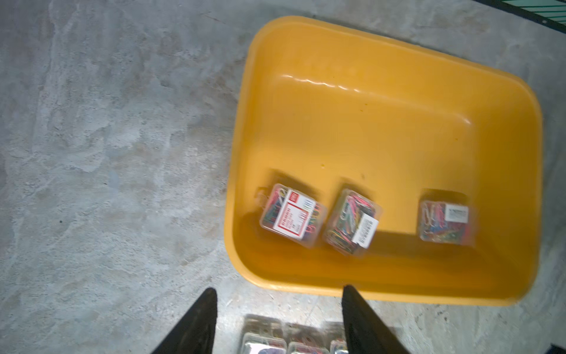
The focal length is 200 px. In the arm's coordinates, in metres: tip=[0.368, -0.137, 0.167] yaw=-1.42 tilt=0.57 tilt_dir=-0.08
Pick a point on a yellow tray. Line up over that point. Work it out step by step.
Yellow tray: pixel (362, 109)
Going straight down, the gripper lands at: (261, 235)
Offset right in the image ≈ 0.139 m
Offset up in the image ≈ 0.156 m
Image right, in the arm's axes = (cos(yaw), sin(yaw)) = (cos(-1.42), sin(-1.42)) = (0.150, -0.989)
Image up, in the arm's axes = (-sin(yaw), cos(yaw)) = (0.989, 0.150)
Move = offset right × image right + offset up × image up = 0.139 × (0.150, -0.989) + 0.156 × (0.989, 0.150) = (0.175, -0.114) m
Target = tip + move = (0.368, -0.137) + (0.175, -0.114) = (0.543, -0.251) m
Distance to move = √(0.175² + (-0.114)²) = 0.209 m
Lined up before moving (within 0.02 m)? 0.209 ≥ 0.02, so no
